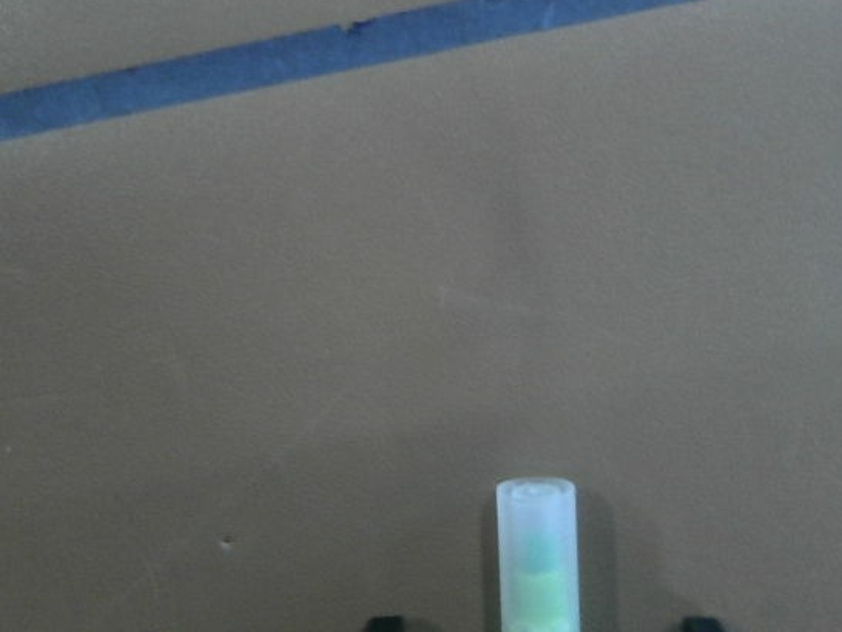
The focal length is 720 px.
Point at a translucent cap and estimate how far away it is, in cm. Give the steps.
Position in the image: (535, 507)
Opposite edges: (500, 556), (576, 553)
Size in pixels = sqrt((576 - 500)**2 + (556 - 553)**2) = 76 px
Physical size ~ 1.5 cm
Depth = focal length * physical size / size in pixels = 720 * 1.5 / 76 = 14.2 cm
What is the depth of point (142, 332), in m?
0.151
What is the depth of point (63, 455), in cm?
15.0
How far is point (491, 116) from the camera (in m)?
0.152
